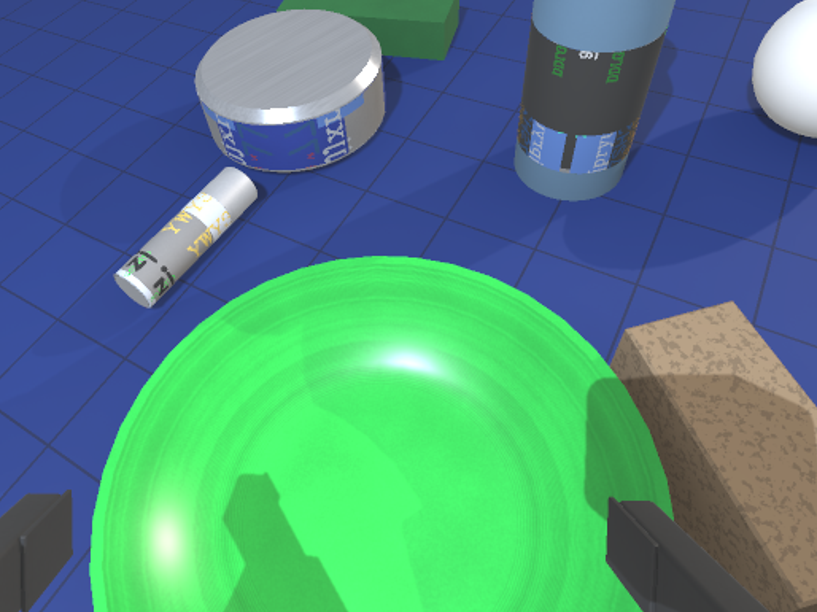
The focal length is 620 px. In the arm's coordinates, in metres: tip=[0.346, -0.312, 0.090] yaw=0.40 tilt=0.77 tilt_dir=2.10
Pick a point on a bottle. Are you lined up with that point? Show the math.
Bottle: at (598, 30)
Going straight down, the gripper lands at: (370, 600)
Gap right in the image ≈ 0.079 m
Gap up in the image ≈ 0.143 m
Image right, in the arm's axes = (cos(yaw), sin(yaw)) = (cos(0.40), sin(0.40)) = (0.921, 0.389)
Image up, in the arm's axes = (-sin(yaw), cos(yaw)) = (-0.389, 0.921)
Move = gap right × image right + gap up × image up = 0.079 × (0.921, 0.389) + 0.143 × (-0.389, 0.921) = (0.017, 0.162) m
New position = tip + move = (0.346, -0.312) + (0.017, 0.162) = (0.363, -0.150) m
Length of the move = √(0.017² + 0.162²) = 0.163 m
Lined up (within 0.02 m)? 0.163 ≥ 0.02, so no
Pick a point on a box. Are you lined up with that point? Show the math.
Box: at (746, 458)
Going straight down, the gripper lands at: (370, 600)
Gap right in the image ≈ 0.090 m
Gap up in the image ≈ 0.022 m
Image right, in the arm's axes = (cos(yaw), sin(yaw)) = (cos(0.40), sin(0.40)) = (0.921, 0.389)
Image up, in the arm's axes = (-sin(yaw), cos(yaw)) = (-0.389, 0.921)
Move = gap right × image right + gap up × image up = 0.090 × (0.921, 0.389) + 0.022 × (-0.389, 0.921) = (0.074, 0.055) m
New position = tip + move = (0.346, -0.312) + (0.074, 0.055) = (0.420, -0.257) m
Length of the move = √(0.074² + 0.055²) = 0.092 m
Lined up (within 0.02 m)? 0.092 ≥ 0.02, so no
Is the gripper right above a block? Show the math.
Block: at (387, 11)
Going straight down, the gripper lands at: (370, 600)
Gap right in the image ≈ 0.014 m
Gap up in the image ≈ 0.262 m
Image right, in the arm's axes = (cos(yaw), sin(yaw)) = (cos(0.40), sin(0.40)) = (0.921, 0.389)
Image up, in the arm's axes = (-sin(yaw), cos(yaw)) = (-0.389, 0.921)
Move = gap right × image right + gap up × image up = 0.014 × (0.921, 0.389) + 0.262 × (-0.389, 0.921) = (-0.089, 0.247) m
New position = tip + move = (0.346, -0.312) + (-0.089, 0.247) = (0.257, -0.065) m
Length of the move = √((-0.089)² + 0.247²) = 0.263 m
Lined up (within 0.02 m)? 0.263 ≥ 0.02, so no
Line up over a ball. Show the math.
Ball: at (809, 67)
Going straight down, the gripper lands at: (370, 600)
Gap right in the image ≈ 0.164 m
Gap up in the image ≈ 0.163 m
Image right, in the arm's axes = (cos(yaw), sin(yaw)) = (cos(0.40), sin(0.40)) = (0.921, 0.389)
Image up, in the arm's axes = (-sin(yaw), cos(yaw)) = (-0.389, 0.921)
Move = gap right × image right + gap up × image up = 0.164 × (0.921, 0.389) + 0.163 × (-0.389, 0.921) = (0.088, 0.214) m
New position = tip + move = (0.346, -0.312) + (0.088, 0.214) = (0.434, -0.098) m
Length of the move = √(0.088² + 0.214²) = 0.231 m
Lined up before the move (within 0.02 m)? 0.231 ≥ 0.02, so no
